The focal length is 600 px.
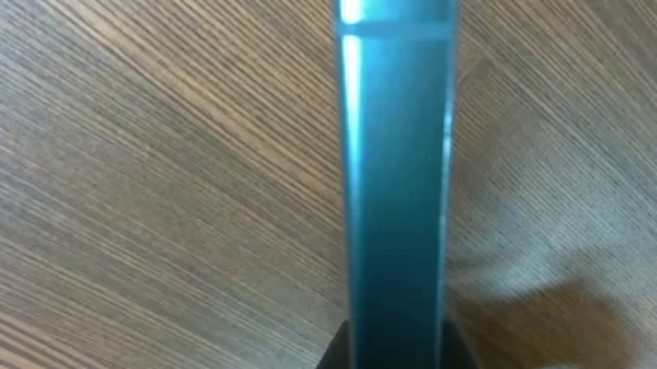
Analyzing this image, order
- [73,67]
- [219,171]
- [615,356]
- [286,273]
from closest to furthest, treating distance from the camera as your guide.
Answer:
[73,67] < [219,171] < [286,273] < [615,356]

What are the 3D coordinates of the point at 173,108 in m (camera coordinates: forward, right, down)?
(0.248, -0.061, -0.031)

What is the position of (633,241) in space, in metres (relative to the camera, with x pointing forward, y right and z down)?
(0.307, 0.163, 0.031)

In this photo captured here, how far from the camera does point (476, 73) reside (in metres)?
0.257

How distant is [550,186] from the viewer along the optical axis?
0.286 meters

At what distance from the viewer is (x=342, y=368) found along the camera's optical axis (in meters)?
0.077

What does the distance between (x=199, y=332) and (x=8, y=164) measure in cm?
11.0

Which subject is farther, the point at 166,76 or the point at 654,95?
the point at 654,95

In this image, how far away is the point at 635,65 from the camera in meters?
0.265

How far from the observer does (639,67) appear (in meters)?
0.265

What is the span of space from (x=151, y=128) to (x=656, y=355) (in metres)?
0.307

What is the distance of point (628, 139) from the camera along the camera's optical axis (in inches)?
11.05

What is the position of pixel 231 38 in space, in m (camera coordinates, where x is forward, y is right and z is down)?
(0.239, -0.038, -0.058)

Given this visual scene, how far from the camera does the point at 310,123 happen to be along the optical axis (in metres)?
0.258

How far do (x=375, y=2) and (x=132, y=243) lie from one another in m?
0.246

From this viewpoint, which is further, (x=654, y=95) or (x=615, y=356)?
(x=615, y=356)

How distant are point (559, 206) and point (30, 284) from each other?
0.796 feet

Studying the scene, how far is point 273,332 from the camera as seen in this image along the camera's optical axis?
300 mm

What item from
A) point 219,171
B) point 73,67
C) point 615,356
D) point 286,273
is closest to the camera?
point 73,67

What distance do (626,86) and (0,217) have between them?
10.95 inches

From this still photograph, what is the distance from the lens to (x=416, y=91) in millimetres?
47

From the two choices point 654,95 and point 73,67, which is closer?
point 73,67

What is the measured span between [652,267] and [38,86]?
309 millimetres
